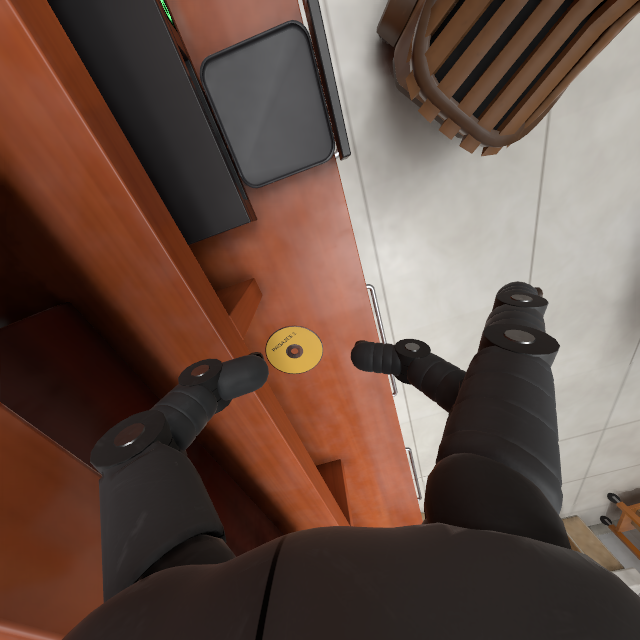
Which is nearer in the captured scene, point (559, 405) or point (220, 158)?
point (220, 158)

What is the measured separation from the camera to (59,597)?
0.07 meters

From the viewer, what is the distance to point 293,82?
27.3 centimetres

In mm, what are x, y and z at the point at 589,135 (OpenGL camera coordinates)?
(882, 604, -739)

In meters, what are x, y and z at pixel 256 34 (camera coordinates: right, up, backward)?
(-0.075, 0.337, -0.267)

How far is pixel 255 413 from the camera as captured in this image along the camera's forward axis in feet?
0.90

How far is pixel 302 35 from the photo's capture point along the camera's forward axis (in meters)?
0.26

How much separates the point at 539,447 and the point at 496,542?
0.069 feet

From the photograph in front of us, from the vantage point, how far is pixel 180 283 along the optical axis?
19.7cm

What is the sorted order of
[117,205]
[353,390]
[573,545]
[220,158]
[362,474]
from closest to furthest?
[117,205] → [220,158] → [353,390] → [362,474] → [573,545]

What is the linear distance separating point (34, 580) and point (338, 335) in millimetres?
413

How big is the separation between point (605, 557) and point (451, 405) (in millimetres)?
3377

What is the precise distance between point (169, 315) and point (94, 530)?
6.20 inches

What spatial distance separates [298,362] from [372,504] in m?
0.66

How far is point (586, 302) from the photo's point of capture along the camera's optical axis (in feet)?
3.38

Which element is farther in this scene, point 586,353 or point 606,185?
point 586,353

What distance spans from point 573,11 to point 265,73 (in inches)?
19.90

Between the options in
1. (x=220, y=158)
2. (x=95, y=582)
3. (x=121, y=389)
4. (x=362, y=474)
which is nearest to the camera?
(x=95, y=582)

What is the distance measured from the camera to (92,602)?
0.08 meters

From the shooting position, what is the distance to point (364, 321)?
0.45 m

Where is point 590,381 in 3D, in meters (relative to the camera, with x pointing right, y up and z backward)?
(1.518, -0.345, -1.267)

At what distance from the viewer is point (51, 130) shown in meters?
0.15
